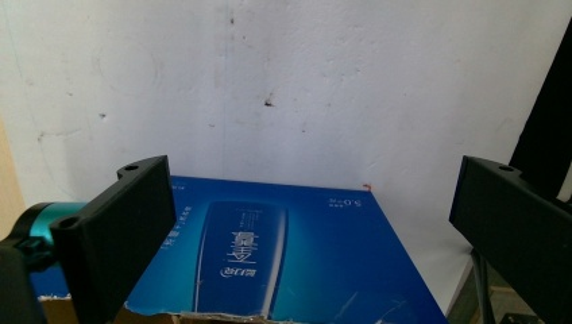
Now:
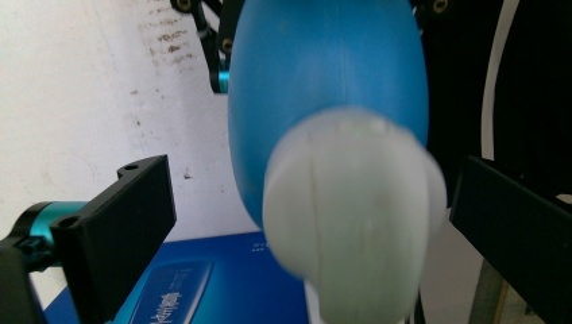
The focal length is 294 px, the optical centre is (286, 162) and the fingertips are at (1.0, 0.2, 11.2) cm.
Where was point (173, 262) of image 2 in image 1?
[236, 200]
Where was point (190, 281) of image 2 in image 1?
[264, 223]
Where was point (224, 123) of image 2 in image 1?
[333, 47]
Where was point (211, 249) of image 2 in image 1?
[278, 195]
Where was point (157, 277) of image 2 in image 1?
[219, 213]
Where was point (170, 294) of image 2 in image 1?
[243, 233]
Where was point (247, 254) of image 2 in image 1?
[324, 207]
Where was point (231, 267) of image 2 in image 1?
[308, 218]
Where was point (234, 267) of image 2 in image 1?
[314, 218]
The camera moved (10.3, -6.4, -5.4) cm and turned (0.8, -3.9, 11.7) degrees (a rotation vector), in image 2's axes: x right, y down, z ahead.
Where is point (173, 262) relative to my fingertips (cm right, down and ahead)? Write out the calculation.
Same point in image 1: (236, 200)
Lens distortion: small
Without the rotation = (236, 200) rotated by (-0.8, 3.9, -11.7) degrees = (265, 211)
Parallax in x = 265 − 173 = 92 px
Pixels from centre = 265 − 286 = -21 px
Depth = (focal length × move right − pixels from centre × move ahead) / parallax = (294 × 10.3 − (-21) × (-5.4)) / 92 = (3028.2 − 113.4) / 92 = 2914.8 / 92 = 31.7 cm
Right of the camera ≈ -12.3 cm
Down from the camera ≈ 10.9 cm
Offset = (right, down, depth) − fingertips = (-12.3, 10.9, 31.7) − (1.0, 0.2, 11.2) = (-13.3, 10.7, 20.5) cm
Would closing now pinch that exact spot? no
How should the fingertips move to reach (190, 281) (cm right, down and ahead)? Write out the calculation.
Same point in image 1: (264, 223)
Lens distortion: small
Without the rotation = (264, 223) rotated by (-0.8, 3.9, -11.7) degrees = (297, 228)
Parallax in x = 297 − 190 = 107 px
Pixels from centre = 297 − 286 = 11 px
Depth = (focal length × move right − pixels from centre × move ahead) / parallax = (294 × 10.3 − 11 × (-5.4)) / 107 = (3028.2 − (-59.4)) / 107 = 3087.6 / 107 = 28.9 cm
Right of the camera = (x − centre x) × depth / focal length = (190 − 286) × 28.9 / 294 = -9.4 cm
Down from the camera = (y − centre y) × depth / focal length = (281 − 162) × 28.9 / 294 = 11.7 cm
Offset = (right, down, depth) − fingertips = (-9.4, 11.7, 28.9) − (1.0, 0.2, 11.2) = (-10.4, 11.5, 17.7) cm
Would closing now pinch that exact spot? no
